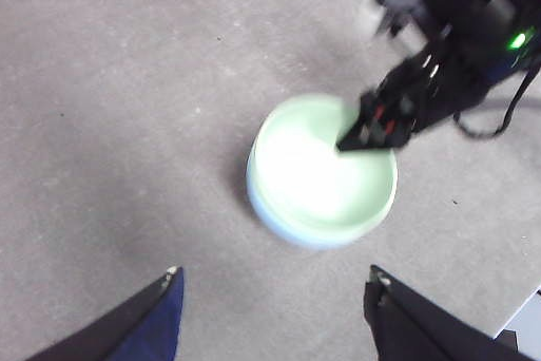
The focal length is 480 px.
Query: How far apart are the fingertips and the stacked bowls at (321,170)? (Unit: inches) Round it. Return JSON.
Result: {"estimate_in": 14}
